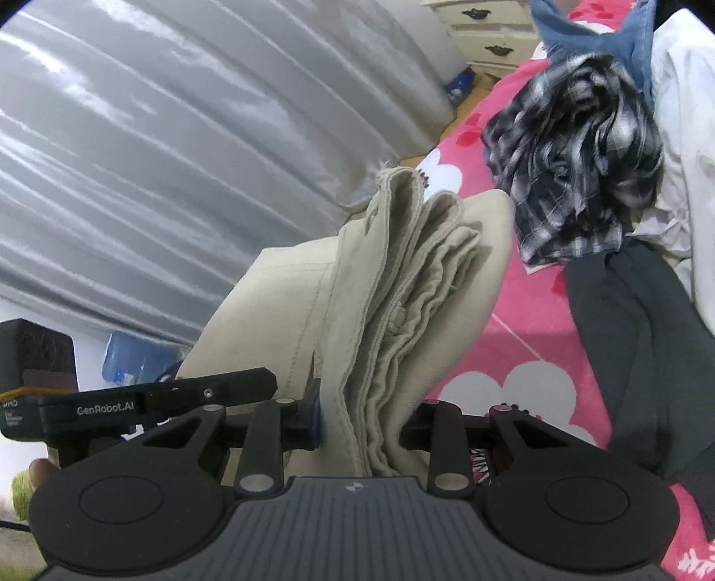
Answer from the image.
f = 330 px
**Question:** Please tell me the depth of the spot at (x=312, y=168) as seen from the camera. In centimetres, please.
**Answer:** 128.1 centimetres

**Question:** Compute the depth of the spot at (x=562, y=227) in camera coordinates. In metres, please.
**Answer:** 0.333 metres

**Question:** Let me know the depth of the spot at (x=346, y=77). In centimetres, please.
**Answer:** 105.7 centimetres

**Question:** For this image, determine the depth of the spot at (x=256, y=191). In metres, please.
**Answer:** 1.241 metres

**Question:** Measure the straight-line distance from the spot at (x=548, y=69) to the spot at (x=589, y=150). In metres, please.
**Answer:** 0.094 metres

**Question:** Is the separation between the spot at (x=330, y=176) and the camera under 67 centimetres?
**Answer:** nope

